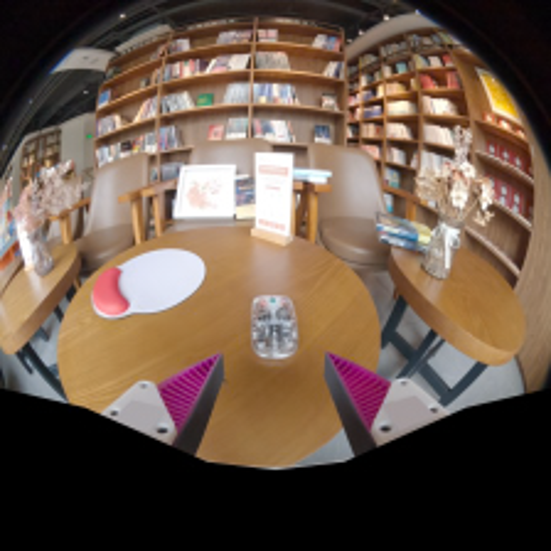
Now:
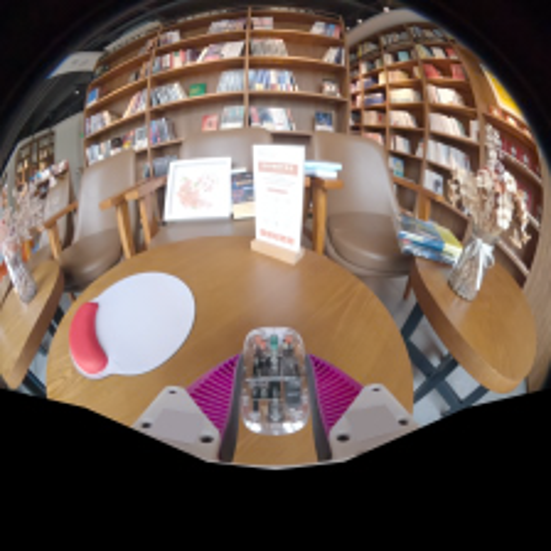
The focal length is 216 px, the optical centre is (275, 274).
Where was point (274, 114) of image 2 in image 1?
[275, 126]
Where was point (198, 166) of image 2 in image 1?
[205, 171]
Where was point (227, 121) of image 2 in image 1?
[232, 132]
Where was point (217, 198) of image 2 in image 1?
[222, 200]
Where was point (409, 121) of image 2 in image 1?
[404, 133]
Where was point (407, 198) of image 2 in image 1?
[401, 207]
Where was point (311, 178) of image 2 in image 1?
[304, 183]
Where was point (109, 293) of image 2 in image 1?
[129, 263]
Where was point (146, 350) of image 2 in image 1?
[164, 296]
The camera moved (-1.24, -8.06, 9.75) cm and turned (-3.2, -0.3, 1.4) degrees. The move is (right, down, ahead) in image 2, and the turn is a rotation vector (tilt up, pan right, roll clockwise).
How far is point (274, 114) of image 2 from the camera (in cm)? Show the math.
In image 1: (275, 126)
Lens distortion: too large to triangulate
Depth by eye ~ 144.0 cm
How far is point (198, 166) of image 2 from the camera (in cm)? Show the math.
In image 1: (205, 171)
Lens distortion: too large to triangulate
Depth by eye ~ 85.1 cm
